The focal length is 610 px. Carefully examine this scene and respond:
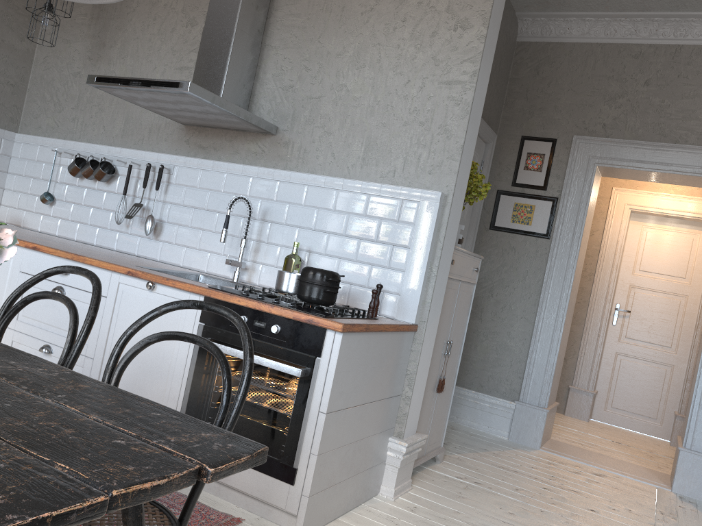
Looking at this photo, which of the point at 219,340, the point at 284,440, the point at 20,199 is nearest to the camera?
the point at 284,440

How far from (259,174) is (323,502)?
1837 mm

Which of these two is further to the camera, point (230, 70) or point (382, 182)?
point (230, 70)

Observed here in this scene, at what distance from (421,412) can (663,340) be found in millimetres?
3826

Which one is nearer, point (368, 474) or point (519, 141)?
point (368, 474)

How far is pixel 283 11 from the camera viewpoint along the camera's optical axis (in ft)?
11.6

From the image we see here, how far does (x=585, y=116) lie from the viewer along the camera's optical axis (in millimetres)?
4684

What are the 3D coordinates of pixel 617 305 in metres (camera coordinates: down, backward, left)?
(0.44, -6.28, -2.48)

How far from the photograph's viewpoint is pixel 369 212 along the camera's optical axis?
3.13m

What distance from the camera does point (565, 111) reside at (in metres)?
4.75

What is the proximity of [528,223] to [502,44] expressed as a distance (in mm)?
1393

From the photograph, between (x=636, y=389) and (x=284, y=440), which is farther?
(x=636, y=389)

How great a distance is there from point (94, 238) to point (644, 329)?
5132mm

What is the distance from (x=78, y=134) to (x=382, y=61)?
232 cm

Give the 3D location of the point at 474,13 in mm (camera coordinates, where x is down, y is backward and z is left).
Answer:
(-1248, -3031, -487)

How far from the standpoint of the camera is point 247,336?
1.44 meters

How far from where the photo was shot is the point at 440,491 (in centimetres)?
321

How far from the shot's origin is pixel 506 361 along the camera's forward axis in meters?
4.76

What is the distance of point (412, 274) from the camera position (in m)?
2.99

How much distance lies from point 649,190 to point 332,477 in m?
4.93

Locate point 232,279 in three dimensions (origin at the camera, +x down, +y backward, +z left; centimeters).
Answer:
(9, -333, 79)

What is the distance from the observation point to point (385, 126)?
10.4 feet

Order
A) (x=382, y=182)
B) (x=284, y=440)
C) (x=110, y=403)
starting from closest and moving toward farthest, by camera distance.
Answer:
(x=110, y=403) → (x=284, y=440) → (x=382, y=182)
